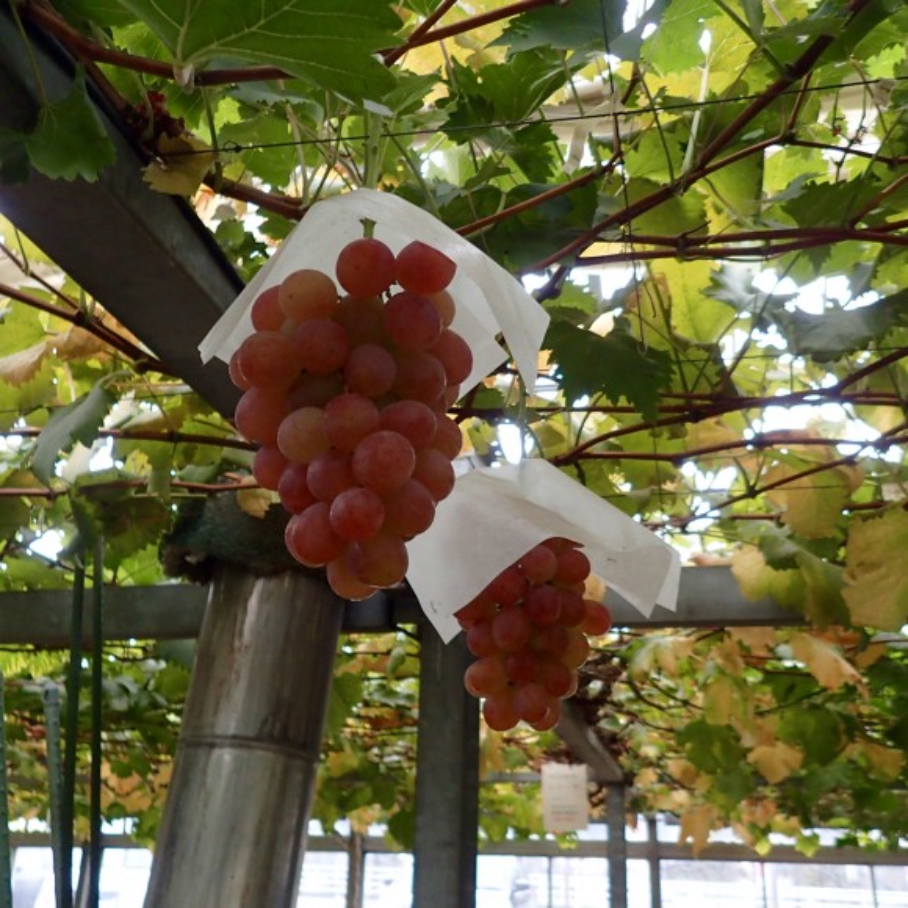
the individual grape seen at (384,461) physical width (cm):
2.8
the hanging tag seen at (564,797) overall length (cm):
12.3
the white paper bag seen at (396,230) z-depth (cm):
78.2
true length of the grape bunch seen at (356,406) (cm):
16.5
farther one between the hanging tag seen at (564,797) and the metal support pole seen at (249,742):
hanging tag
